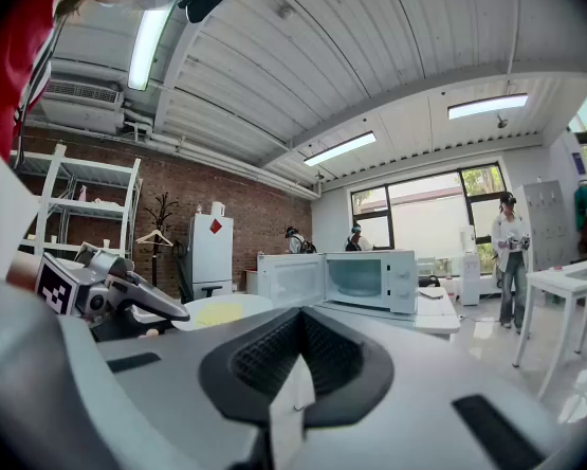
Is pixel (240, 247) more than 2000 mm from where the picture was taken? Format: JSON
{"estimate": true}
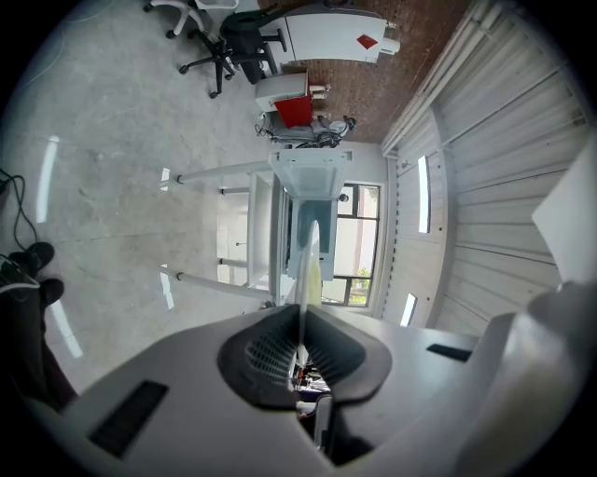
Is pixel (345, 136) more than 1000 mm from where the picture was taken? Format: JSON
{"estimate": true}
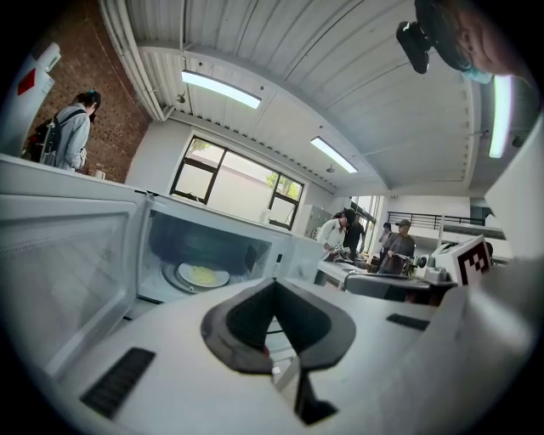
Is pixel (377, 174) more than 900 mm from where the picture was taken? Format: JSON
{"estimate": true}
